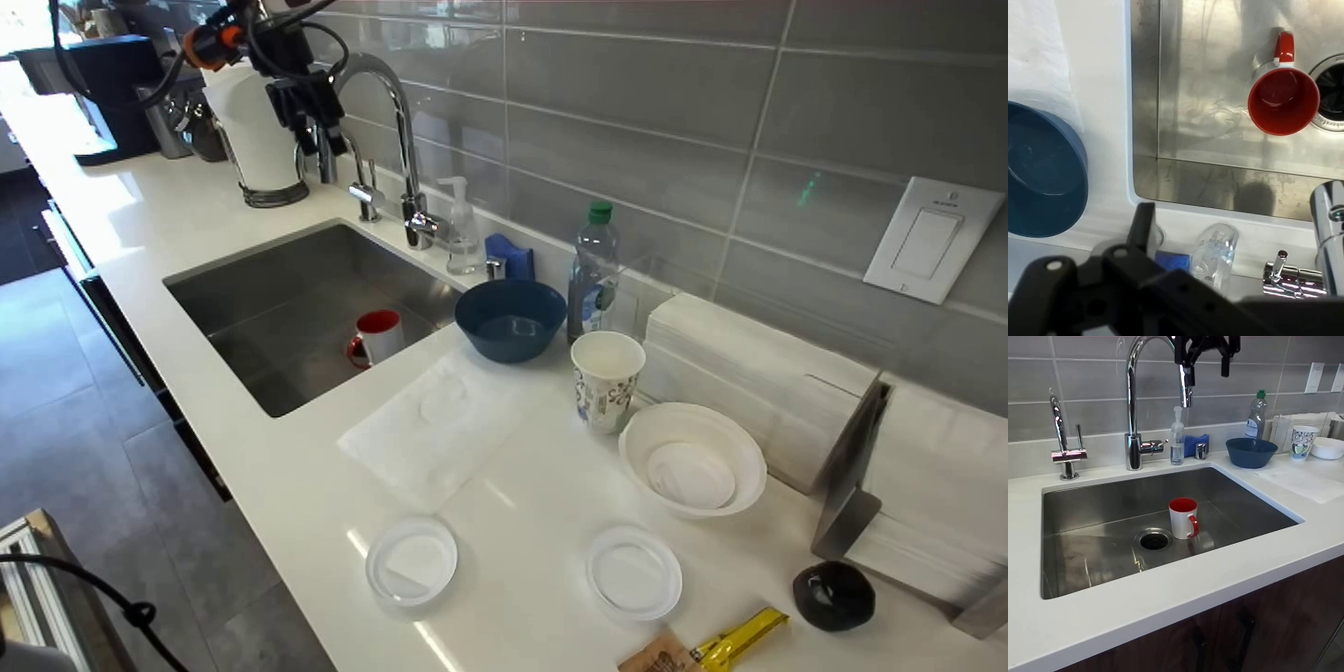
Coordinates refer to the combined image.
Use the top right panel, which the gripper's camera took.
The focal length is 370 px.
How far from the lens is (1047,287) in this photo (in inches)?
3.93

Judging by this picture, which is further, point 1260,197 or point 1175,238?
point 1260,197

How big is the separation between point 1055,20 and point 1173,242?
314mm

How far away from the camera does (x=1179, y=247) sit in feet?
1.70

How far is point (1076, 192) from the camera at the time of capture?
485 mm

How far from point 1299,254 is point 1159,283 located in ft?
1.43

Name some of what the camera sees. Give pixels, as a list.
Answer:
- faucet spout (1334, 227)

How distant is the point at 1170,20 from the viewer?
1.833 feet

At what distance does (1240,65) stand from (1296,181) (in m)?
0.21

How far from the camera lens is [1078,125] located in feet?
1.53

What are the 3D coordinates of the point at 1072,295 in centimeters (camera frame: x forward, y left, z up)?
(10.7, 3.0, -3.7)

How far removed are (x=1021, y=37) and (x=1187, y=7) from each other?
24.2 centimetres

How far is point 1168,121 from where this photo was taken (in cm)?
63.2

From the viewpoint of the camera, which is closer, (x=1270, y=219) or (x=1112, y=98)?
(x=1112, y=98)

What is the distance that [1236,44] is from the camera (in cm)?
55.6

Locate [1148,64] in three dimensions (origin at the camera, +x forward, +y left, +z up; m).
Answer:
(0.554, 0.041, 0.154)

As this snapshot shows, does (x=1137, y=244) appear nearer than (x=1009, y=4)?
Yes

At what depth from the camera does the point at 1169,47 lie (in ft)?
1.90
